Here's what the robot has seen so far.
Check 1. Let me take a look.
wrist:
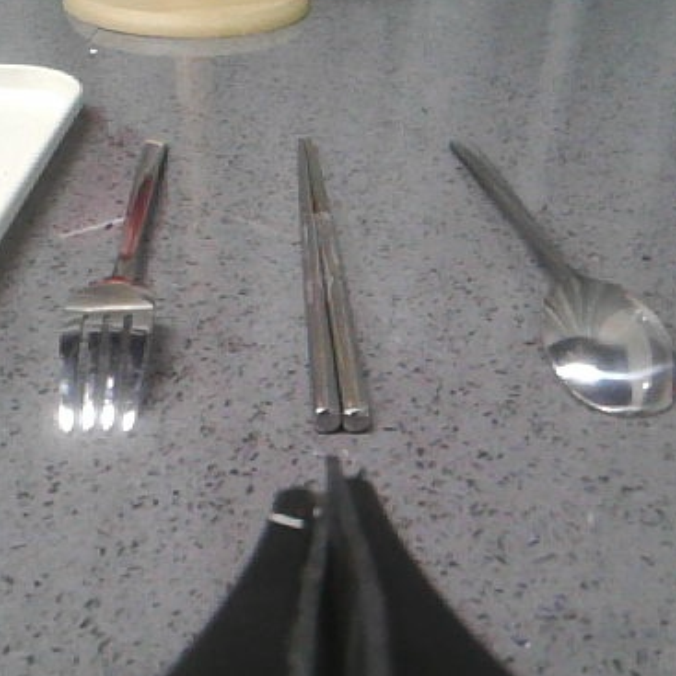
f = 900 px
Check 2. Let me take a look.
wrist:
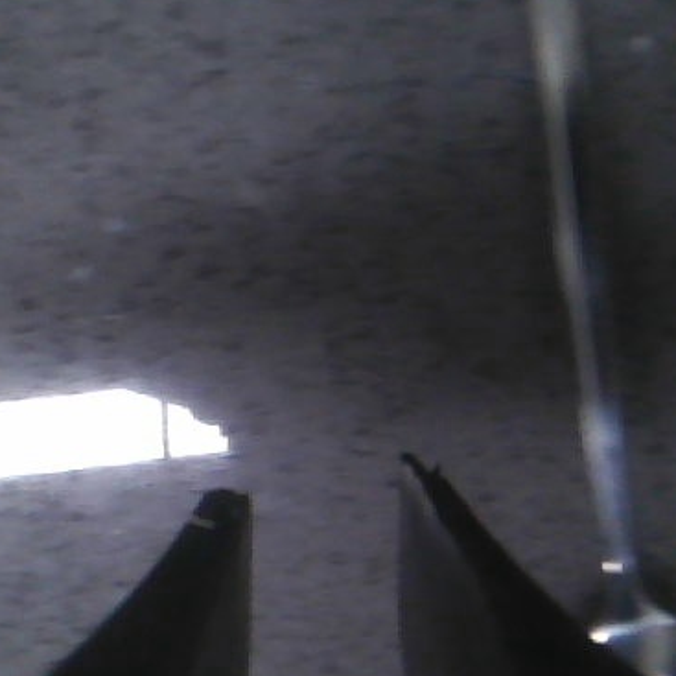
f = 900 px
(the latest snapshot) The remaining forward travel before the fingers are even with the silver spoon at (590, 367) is 86 millimeters.
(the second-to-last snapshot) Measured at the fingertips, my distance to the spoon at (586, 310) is 181 millimeters.
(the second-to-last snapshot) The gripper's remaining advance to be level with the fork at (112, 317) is 129 millimeters.
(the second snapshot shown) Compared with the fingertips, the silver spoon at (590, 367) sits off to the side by 58 millimeters right.
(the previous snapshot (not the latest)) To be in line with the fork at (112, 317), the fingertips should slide 58 millimeters left.
